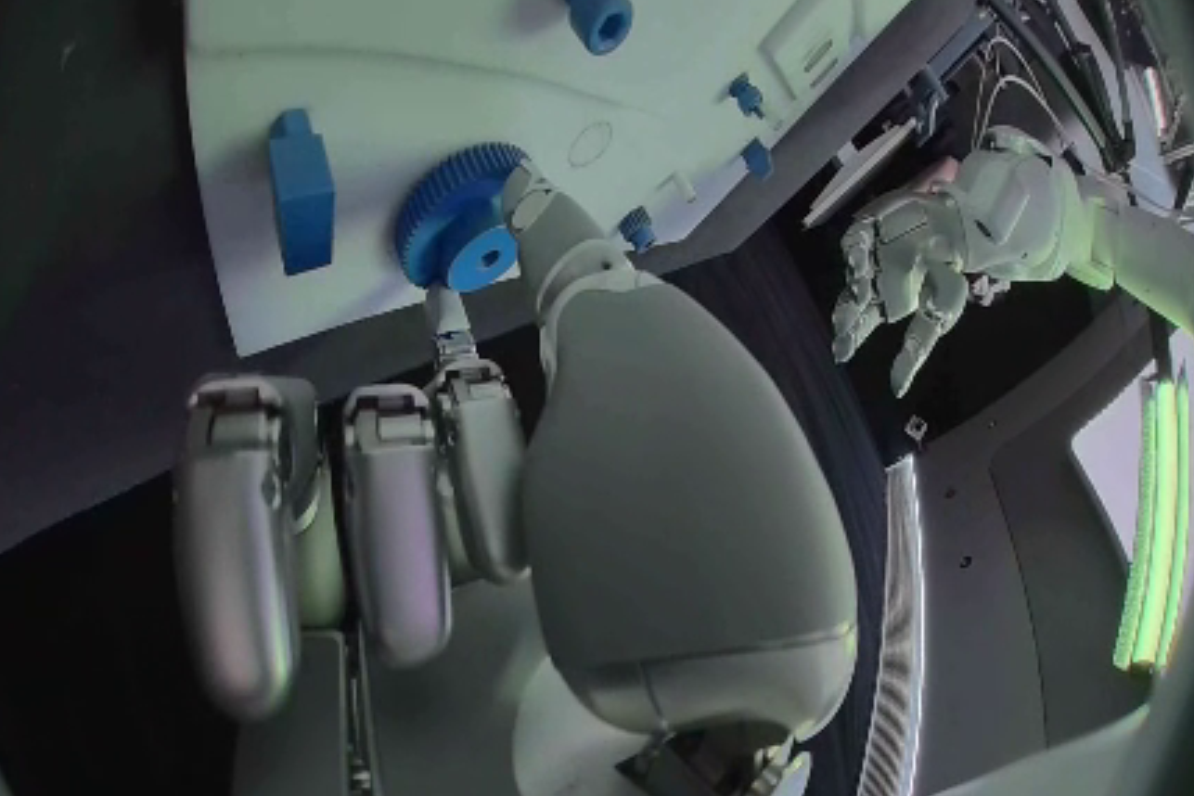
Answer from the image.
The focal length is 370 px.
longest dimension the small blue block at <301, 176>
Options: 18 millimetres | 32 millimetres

32 millimetres

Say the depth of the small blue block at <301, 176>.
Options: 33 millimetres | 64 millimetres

64 millimetres

